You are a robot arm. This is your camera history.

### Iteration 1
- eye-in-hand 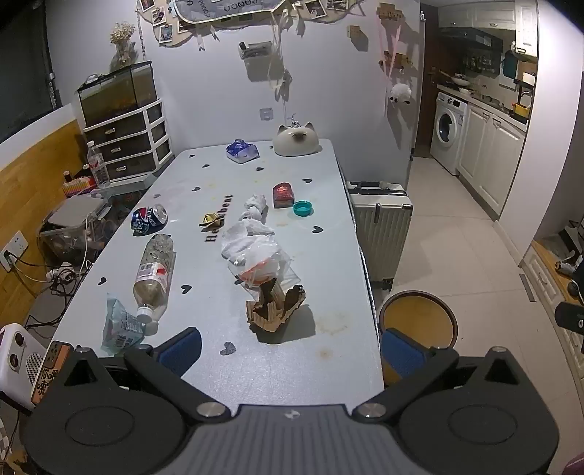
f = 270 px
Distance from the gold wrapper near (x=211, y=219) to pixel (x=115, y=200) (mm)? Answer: Roughly 671 mm in a straight line.
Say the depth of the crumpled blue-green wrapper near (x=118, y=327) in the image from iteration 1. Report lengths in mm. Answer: It's roughly 405 mm from the lens.
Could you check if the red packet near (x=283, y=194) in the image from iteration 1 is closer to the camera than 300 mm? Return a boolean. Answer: false

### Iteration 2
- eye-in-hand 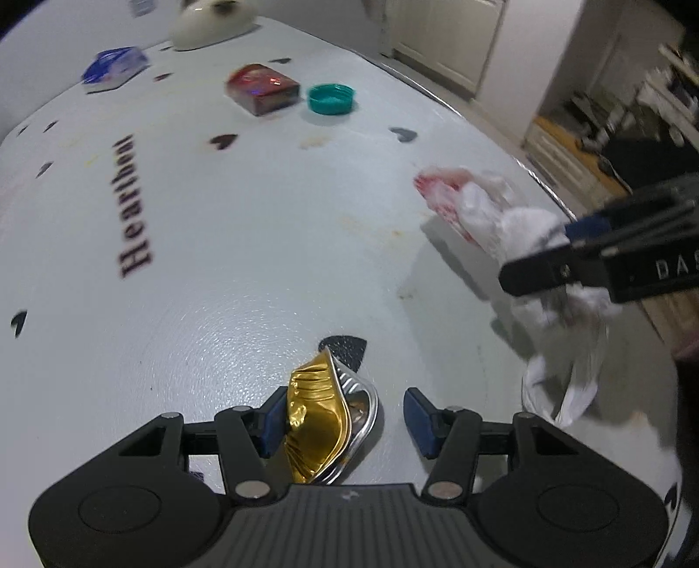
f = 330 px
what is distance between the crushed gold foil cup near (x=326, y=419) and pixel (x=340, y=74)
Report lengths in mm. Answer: Roughly 409 mm in a straight line.
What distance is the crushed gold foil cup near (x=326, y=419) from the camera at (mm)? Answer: About 136 mm from the camera.
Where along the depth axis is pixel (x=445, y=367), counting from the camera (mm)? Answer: It's roughly 179 mm from the lens.

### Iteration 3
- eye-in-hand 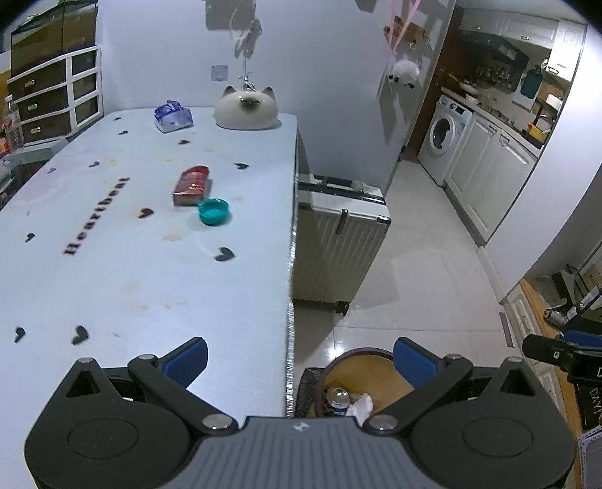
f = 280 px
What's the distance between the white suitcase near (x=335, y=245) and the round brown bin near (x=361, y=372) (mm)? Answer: That's roughly 470 mm.
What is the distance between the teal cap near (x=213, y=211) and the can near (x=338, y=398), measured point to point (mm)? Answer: About 496 mm apart.

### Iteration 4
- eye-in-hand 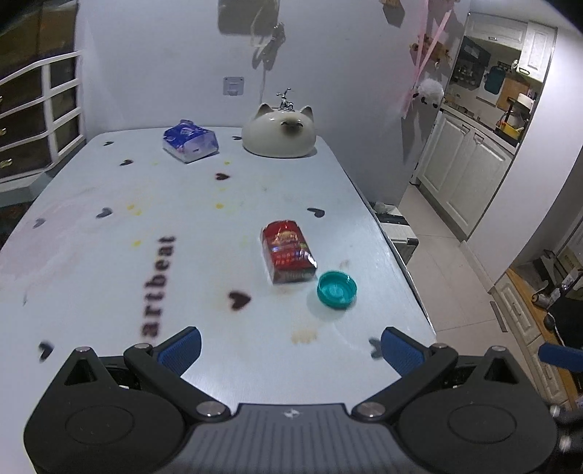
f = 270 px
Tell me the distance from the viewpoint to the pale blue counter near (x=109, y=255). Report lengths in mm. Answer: The depth is 319 mm.
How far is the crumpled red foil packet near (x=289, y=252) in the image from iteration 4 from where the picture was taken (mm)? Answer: The depth is 345 mm.

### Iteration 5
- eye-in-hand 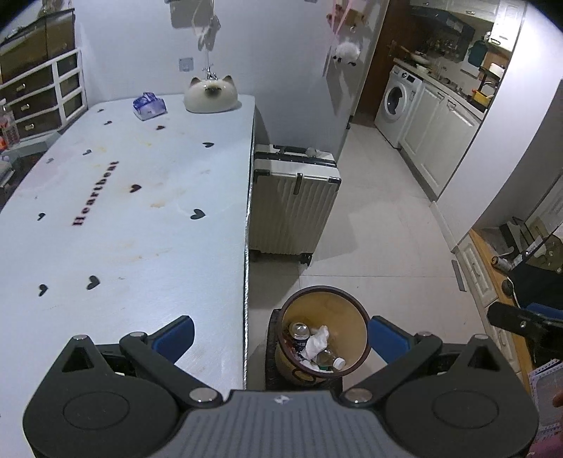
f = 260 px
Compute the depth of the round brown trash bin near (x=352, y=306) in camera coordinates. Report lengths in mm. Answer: Roughly 688 mm.
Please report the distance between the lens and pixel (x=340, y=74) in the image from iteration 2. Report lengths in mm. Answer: It's 333 mm away.
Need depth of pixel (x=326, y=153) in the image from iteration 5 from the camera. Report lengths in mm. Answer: That's 1064 mm.
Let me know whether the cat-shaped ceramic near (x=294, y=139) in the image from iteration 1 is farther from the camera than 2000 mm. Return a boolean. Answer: false
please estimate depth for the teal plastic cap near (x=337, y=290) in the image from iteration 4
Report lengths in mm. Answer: Roughly 339 mm.
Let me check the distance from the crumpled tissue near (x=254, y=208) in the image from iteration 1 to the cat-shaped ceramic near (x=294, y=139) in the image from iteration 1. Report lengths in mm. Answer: Best guess: 447 mm.
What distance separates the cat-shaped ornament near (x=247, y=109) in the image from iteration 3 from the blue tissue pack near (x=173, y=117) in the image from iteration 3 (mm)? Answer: About 200 mm.
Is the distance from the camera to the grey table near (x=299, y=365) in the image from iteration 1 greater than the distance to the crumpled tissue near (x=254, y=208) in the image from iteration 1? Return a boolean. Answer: false
